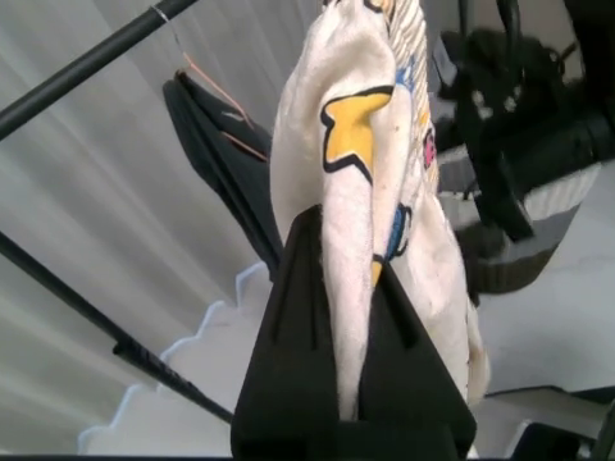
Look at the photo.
The point at x=283, y=22 appears at a camera distance of 1.346 m.
The picture puts the point at x=613, y=279 at a depth of 1.239 m.
Measured in 3D, the distance from the point at x=163, y=39 to the point at x=168, y=55 is 0.044 m.
Measured from the camera, the point at x=122, y=229 is 1.249 m away.
From the viewpoint of this photo, the point at x=168, y=55 is 1.133 m away.
A string stretched from the point at x=10, y=425 to the point at x=283, y=22 would measure 1.505 m.
The point at x=122, y=229 lies at a distance from the point at x=613, y=279 of about 1.465 m.
